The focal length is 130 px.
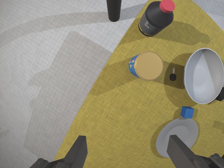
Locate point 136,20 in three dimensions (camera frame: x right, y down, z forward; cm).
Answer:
(7.3, -19.8, 35.9)

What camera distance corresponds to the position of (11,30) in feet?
3.104

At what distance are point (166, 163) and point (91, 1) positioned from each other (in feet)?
3.938

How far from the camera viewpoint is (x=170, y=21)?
0.246m

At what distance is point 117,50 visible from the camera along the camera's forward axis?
373 mm

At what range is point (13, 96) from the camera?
1037 mm

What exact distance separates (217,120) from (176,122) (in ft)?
0.743

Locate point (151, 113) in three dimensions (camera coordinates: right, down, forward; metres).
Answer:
(0.130, 0.095, 0.397)

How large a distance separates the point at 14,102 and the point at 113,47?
114.0 cm

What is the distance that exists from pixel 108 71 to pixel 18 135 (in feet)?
4.677

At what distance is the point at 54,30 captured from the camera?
3.102 ft

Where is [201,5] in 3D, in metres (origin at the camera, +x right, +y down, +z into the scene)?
(0.865, -0.793, 0.867)

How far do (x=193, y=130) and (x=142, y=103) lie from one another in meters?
0.243

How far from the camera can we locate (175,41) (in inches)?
14.31

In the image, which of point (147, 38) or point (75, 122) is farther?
point (75, 122)

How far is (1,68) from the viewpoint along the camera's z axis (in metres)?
1.000

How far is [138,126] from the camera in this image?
405mm

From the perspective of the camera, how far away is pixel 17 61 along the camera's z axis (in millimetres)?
987

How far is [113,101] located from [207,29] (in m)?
0.440
